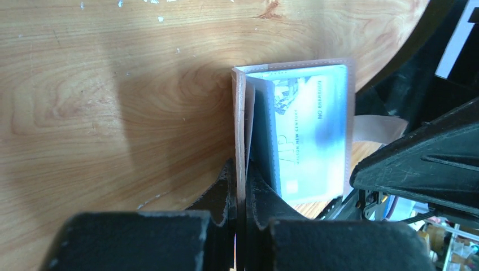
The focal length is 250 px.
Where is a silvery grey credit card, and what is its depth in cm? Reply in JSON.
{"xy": [298, 141], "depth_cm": 16.1}
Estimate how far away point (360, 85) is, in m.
0.295
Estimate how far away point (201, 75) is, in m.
0.136
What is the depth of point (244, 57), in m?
0.156
